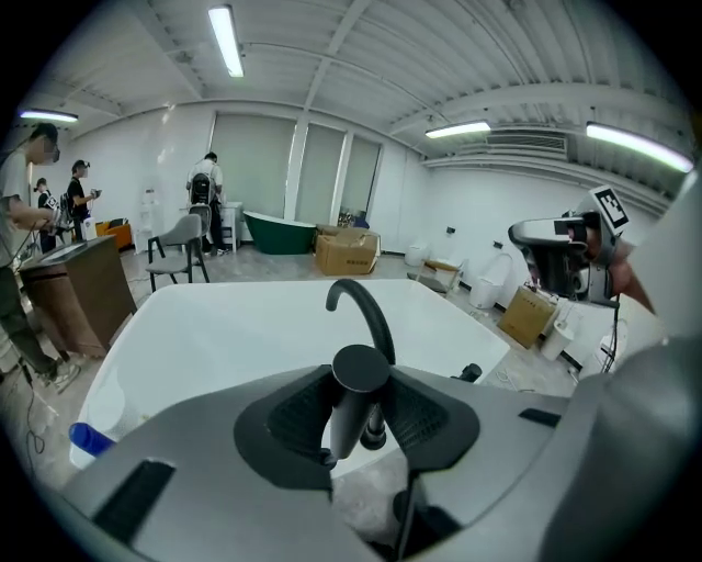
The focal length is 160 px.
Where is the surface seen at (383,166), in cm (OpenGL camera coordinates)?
(63.3, 274.2, -335.5)

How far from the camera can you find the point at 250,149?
2.32 metres

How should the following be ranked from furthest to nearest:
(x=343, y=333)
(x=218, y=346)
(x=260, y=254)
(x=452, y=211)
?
(x=452, y=211) → (x=260, y=254) → (x=343, y=333) → (x=218, y=346)

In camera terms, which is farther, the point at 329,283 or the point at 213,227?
the point at 213,227

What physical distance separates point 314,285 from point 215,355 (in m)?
0.59

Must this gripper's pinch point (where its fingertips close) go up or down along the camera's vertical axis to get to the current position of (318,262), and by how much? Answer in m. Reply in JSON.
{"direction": "up", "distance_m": 0.394}

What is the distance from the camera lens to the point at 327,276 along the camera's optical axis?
237.8cm

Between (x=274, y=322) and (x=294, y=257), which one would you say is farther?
(x=294, y=257)

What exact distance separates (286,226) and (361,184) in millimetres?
2053

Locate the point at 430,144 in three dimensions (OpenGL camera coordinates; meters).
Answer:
(1.709, 3.224, -2.961)

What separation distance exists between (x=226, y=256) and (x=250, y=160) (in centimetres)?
190.8

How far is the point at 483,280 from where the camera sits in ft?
7.86

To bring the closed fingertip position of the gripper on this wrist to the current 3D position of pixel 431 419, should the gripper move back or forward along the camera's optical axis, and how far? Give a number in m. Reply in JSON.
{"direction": "back", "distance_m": 0.041}

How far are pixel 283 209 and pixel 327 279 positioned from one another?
2017 mm

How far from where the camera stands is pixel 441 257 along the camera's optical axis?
3812 millimetres

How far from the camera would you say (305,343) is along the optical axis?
843 mm

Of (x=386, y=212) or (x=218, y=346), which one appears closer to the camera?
(x=218, y=346)

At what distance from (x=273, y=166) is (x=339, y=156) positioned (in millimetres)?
1369

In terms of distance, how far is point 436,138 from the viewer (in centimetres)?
265.9

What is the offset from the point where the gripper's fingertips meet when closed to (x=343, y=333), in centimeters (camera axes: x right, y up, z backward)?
(-7.8, -23.0, -83.2)

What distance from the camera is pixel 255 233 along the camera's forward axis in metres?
2.44

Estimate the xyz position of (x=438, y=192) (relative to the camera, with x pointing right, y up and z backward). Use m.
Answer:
(2.106, 2.360, -3.700)

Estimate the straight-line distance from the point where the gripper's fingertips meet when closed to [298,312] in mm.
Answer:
743

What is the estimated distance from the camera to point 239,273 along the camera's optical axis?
1903mm

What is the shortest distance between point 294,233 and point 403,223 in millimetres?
2855

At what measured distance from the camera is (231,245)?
97.15 inches

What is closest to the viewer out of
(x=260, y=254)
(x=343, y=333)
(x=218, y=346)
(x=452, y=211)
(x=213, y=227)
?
(x=218, y=346)
